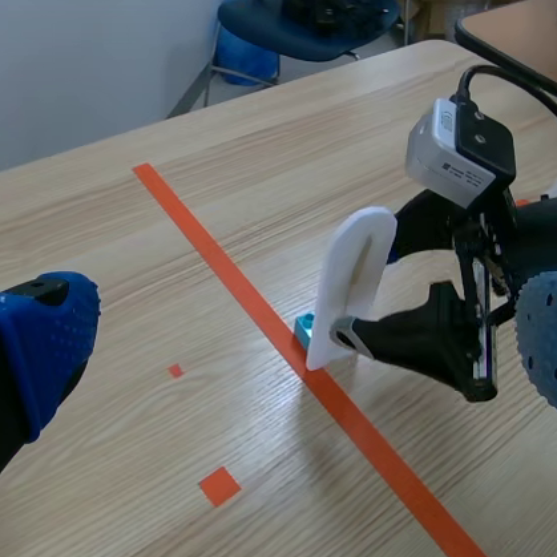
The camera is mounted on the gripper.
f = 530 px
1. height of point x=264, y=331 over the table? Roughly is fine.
0.00 m
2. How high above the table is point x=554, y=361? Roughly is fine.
0.26 m
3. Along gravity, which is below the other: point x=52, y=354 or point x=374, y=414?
Point x=374, y=414
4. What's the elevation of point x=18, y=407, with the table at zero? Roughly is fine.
0.25 m
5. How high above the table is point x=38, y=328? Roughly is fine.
0.26 m
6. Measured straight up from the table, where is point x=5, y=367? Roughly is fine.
0.26 m
